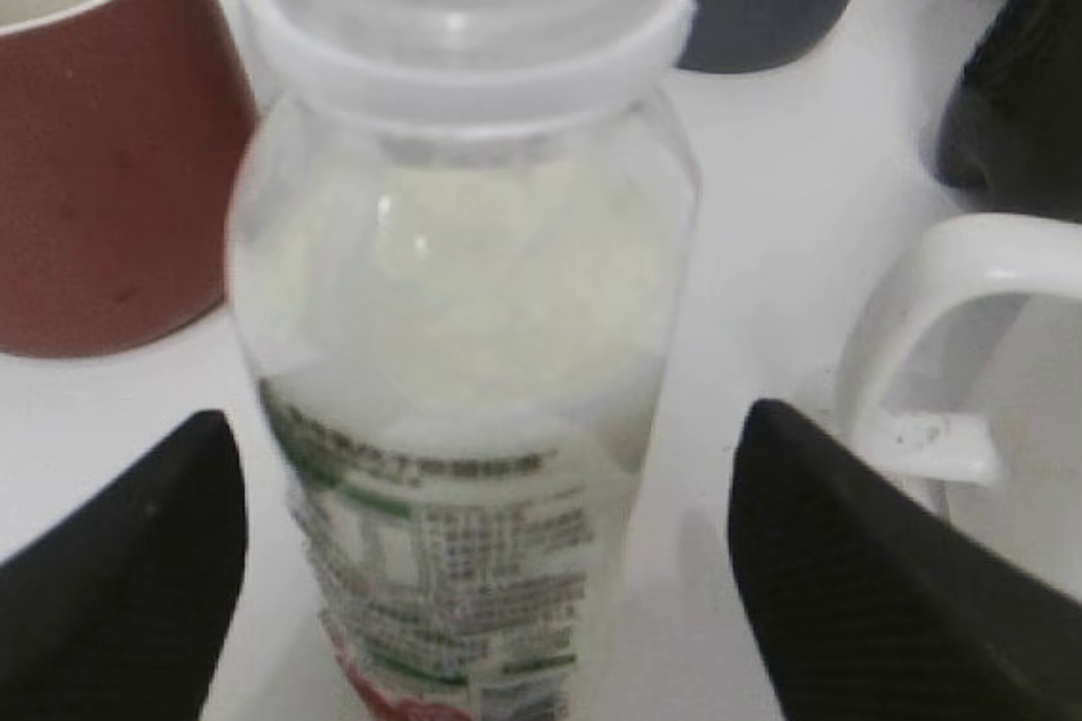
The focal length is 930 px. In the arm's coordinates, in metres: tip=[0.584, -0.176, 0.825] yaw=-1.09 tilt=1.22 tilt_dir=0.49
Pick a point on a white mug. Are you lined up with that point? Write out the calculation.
White mug: at (1018, 456)
Going straight down, the gripper lands at: (491, 684)
Offset right in the image ≈ 0.090 m
Offset up in the image ≈ 0.024 m
Image right, in the arm's axes = (cos(yaw), sin(yaw)) = (cos(-1.09), sin(-1.09)) = (0.462, -0.887)
Image up, in the arm's axes = (-sin(yaw), cos(yaw)) = (0.887, 0.462)
Move = offset right · image right + offset up · image up = 0.090 · (0.462, -0.887) + 0.024 · (0.887, 0.462) = (0.063, -0.069) m
New position = tip + move = (0.584, -0.176) + (0.063, -0.069) = (0.647, -0.245) m
Length of the move = √(0.063² + (-0.069)²) = 0.093 m
Lined up (within 0.02 m)? 0.093 ≥ 0.02, so no
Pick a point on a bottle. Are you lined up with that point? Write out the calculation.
Bottle: at (1022, 133)
Going straight down, the gripper lands at: (491, 684)
Offset right in the image ≈ 0.130 m
Offset up in the image ≈ 0.117 m
Image right, in the arm's axes = (cos(yaw), sin(yaw)) = (cos(-1.09), sin(-1.09)) = (0.462, -0.887)
Image up, in the arm's axes = (-sin(yaw), cos(yaw)) = (0.887, 0.462)
Move = offset right · image right + offset up · image up = 0.130 · (0.462, -0.887) + 0.117 · (0.887, 0.462) = (0.164, -0.061) m
New position = tip + move = (0.584, -0.176) + (0.164, -0.061) = (0.748, -0.237) m
Length of the move = √(0.164² + (-0.061)²) = 0.175 m
Lined up (within 0.02 m)? 0.175 ≥ 0.02, so no
